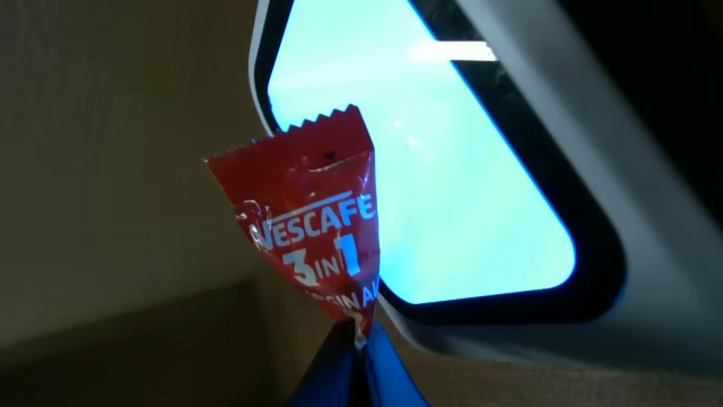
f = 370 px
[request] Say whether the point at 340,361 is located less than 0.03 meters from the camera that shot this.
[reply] No
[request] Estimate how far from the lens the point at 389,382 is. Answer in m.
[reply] 0.062 meters
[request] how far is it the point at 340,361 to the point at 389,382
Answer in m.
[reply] 0.012 meters
